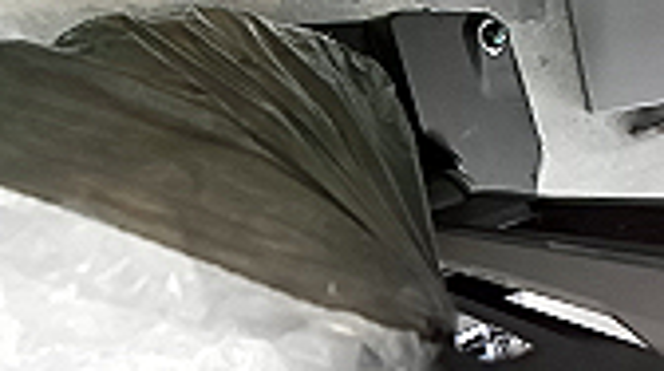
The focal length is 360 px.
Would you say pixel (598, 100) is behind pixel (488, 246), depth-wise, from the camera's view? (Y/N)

Y

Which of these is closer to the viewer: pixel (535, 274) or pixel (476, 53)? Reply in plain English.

It looks like pixel (535, 274) is nearer.

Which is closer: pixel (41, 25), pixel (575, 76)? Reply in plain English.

Closer: pixel (41, 25)

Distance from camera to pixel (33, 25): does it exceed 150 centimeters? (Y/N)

N

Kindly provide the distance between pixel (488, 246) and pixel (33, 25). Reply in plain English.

That's roughly 77.1 centimeters.

